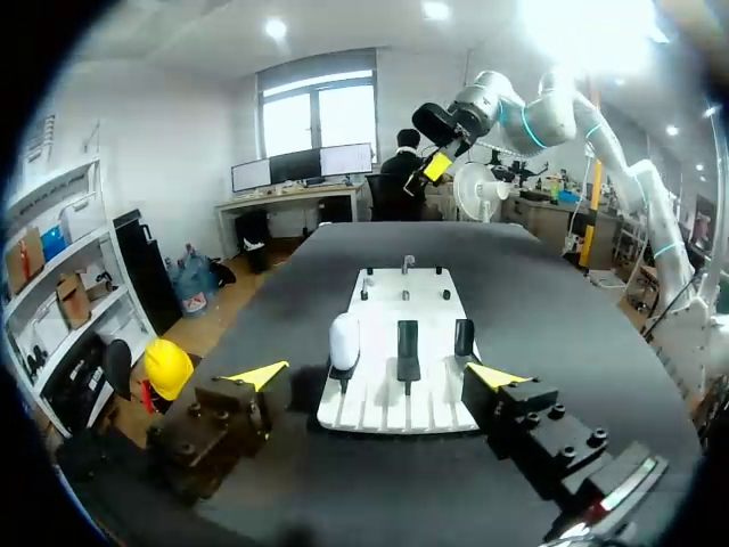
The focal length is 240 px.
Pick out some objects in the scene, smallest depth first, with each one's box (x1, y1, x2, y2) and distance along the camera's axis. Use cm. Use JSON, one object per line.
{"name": "white plastic board", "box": [318, 268, 477, 434], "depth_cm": 19.3}
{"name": "white oval object", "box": [329, 313, 360, 372], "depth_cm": 20.2}
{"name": "white fan", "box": [453, 163, 510, 222], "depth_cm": 113.7}
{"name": "computer monitor", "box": [320, 142, 372, 177], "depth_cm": 236.0}
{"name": "computer monitor", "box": [270, 149, 321, 183], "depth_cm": 238.8}
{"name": "computer monitor", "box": [231, 158, 271, 193], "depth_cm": 242.9}
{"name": "white desk", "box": [214, 183, 363, 259], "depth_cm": 244.1}

